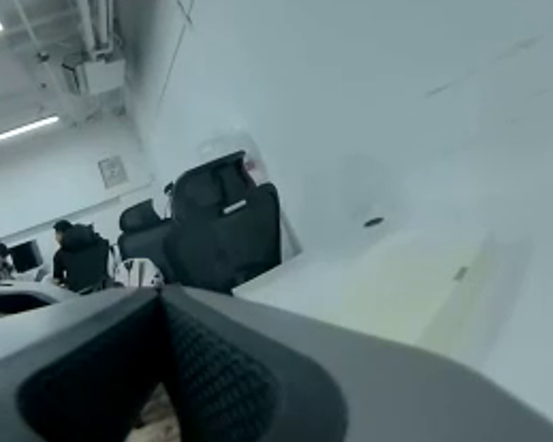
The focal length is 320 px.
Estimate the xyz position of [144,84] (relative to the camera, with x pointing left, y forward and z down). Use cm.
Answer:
(164.2, 361.5, -172.6)

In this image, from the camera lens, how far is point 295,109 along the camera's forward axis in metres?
1.420

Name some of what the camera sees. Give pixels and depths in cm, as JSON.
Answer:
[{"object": "folder", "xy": [417, 287], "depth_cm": 59.1}]

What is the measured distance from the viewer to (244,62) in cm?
157.7

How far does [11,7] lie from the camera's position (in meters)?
2.142

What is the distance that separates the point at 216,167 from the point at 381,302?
69.7 cm

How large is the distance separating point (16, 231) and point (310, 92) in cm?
513.7

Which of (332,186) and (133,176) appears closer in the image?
(332,186)

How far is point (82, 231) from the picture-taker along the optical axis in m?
2.390

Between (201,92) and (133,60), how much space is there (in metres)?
2.216

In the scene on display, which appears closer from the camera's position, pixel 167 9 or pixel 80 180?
pixel 167 9

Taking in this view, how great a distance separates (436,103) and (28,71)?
4884 mm

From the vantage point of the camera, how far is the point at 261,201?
125.9 cm

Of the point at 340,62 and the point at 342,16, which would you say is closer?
the point at 342,16

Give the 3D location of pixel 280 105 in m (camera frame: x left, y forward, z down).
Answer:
(-0.038, 1.499, -0.539)

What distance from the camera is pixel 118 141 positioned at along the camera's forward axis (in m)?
4.874

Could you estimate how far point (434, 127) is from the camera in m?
0.915

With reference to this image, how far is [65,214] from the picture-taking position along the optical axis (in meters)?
4.466
